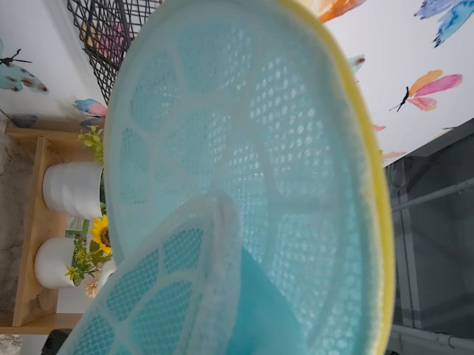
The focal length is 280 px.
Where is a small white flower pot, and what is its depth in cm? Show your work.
Position in the image: (72, 181)
Endpoints: (71, 215), (72, 162)
Apparent span = sqrt((72 - 71)**2 + (215 - 162)**2) = 53 px
Actual span ~ 10.1 cm
Distance from the camera = focal length * actual span / apparent span = 280 * 10.1 / 53 = 53.4 cm
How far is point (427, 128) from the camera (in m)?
0.64
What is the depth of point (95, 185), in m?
0.55
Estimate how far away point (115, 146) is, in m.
0.18
